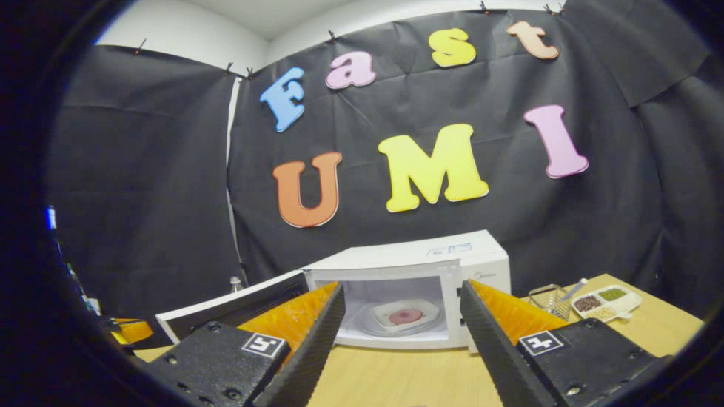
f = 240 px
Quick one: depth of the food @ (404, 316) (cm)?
53.3
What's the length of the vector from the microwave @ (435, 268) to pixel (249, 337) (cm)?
35.6
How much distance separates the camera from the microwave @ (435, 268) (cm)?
38.0
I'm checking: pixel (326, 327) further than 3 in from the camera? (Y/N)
Y
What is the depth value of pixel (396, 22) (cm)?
85.3
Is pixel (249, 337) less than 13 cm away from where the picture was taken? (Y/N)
Y
